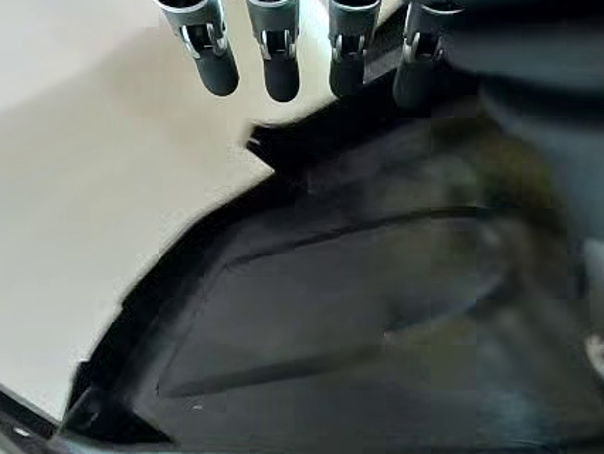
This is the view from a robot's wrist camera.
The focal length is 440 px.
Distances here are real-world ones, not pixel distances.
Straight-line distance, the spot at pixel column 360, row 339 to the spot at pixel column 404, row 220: six centimetres.
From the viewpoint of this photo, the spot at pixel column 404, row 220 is eighteen centimetres away.
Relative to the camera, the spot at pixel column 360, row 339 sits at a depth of fifteen centimetres.
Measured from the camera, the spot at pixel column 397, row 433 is twelve centimetres away.
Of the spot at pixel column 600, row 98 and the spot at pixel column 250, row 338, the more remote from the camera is the spot at pixel column 250, row 338.
